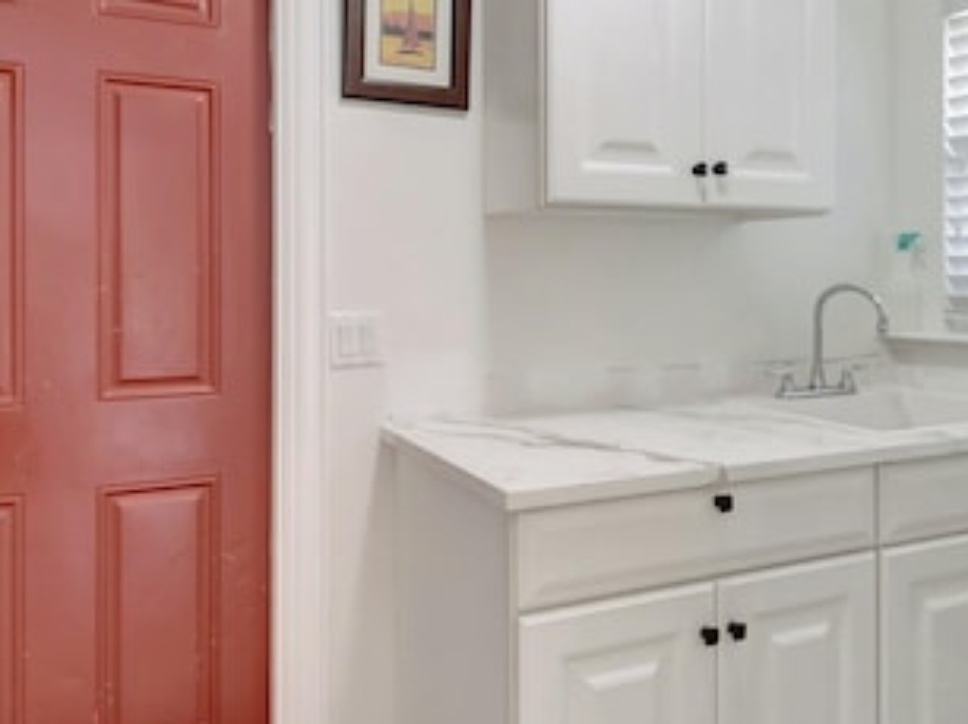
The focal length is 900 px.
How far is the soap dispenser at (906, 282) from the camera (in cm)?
256.6
